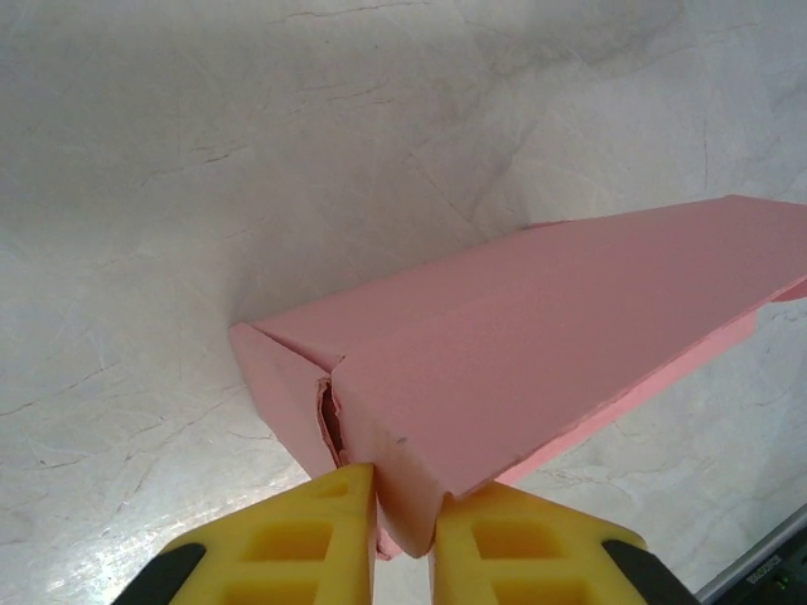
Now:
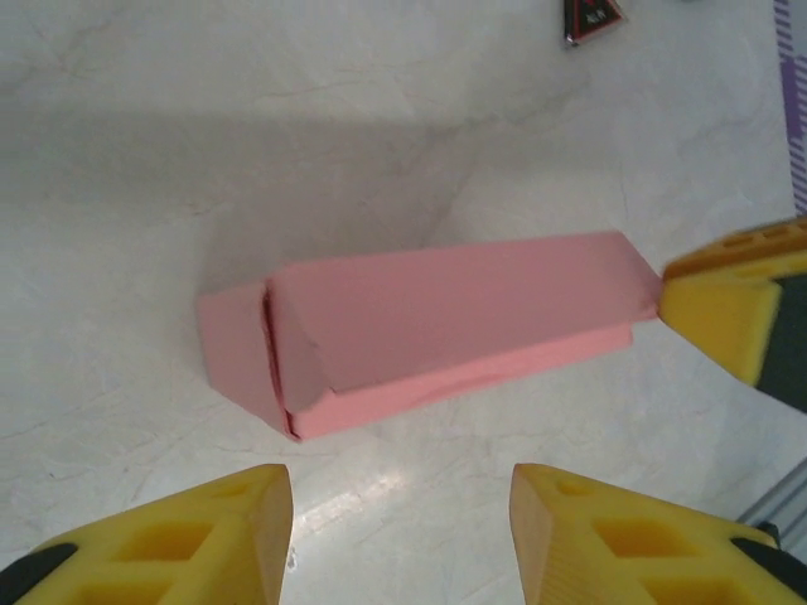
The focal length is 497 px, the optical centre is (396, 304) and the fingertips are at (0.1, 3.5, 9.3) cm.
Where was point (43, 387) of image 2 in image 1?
[29, 361]
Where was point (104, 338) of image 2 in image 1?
[100, 305]
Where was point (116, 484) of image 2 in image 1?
[117, 473]
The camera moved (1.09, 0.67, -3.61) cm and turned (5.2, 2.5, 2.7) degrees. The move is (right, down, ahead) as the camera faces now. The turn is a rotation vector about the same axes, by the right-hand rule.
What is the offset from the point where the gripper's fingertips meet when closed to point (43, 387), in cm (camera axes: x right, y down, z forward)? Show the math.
Match in image 1: (29, 361)
Lens distortion: small
Corrected for the turn = (29, 361) rotated by (-5.2, -2.5, -2.7) degrees = (-8, 429)
Shift in x = -8 − 43 = -51 px
Pixels from centre = -8 − 396 = -404 px
Depth = (focal length × move right − pixels from centre × move ahead) ÷ shift = (497 × 1.09 − (-404) × (-3.61)) ÷ (-51) = (541.73 − 1458.44) ÷ (-51) = -916.71 ÷ (-51) = 18.0 cm
Right of the camera ≈ -13.0 cm
Down from the camera ≈ 3.1 cm
Offset = (right, down, depth) − fingertips = (-13.0, 3.1, 18.0) − (0.1, 3.5, 9.3) = (-13.1, -0.4, 8.7) cm
Would the fingertips close on that exact spot? no
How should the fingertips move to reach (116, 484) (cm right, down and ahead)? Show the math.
Match in image 1: (117, 473)
Lens distortion: small
Corrected for the turn = (117, 473) rotated by (-5.2, -2.5, -2.7) degrees = (86, 545)
Shift in y = 545 − 484 = 61 px
Pixels from centre = 545 − 304 = 241 px
Depth = (focal length × move down − pixels from centre × move ahead) ÷ shift = (497 × 0.67 − 241 × (-3.61)) ÷ 61 = (332.99 − (-870.01)) ÷ 61 = 1203 ÷ 61 = 19.7 cm
Right of the camera ≈ -11.2 cm
Down from the camera ≈ 7.3 cm
Offset = (right, down, depth) − fingertips = (-11.2, 7.3, 19.7) − (0.1, 3.5, 9.3) = (-11.3, 3.8, 10.4) cm
Would the fingertips close on that exact spot? no
